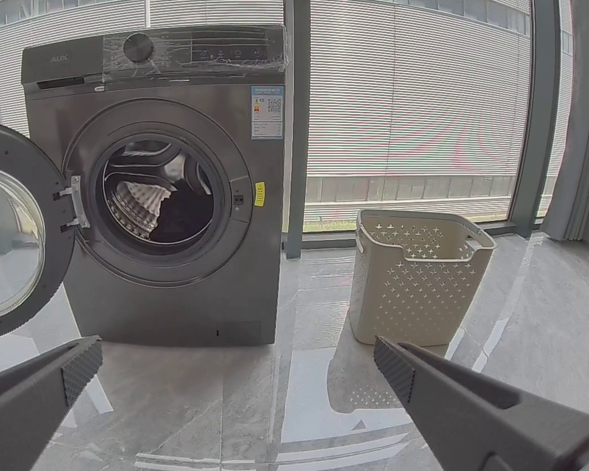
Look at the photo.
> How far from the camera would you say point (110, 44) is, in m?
Approximately 0.419 metres.
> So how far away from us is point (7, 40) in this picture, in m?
Somewhere near 0.725 metres.
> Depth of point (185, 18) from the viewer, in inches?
36.1 inches from the camera.
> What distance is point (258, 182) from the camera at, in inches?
It's 24.2 inches away.
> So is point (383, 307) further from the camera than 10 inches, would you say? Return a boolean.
True
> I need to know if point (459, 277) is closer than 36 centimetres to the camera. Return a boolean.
False
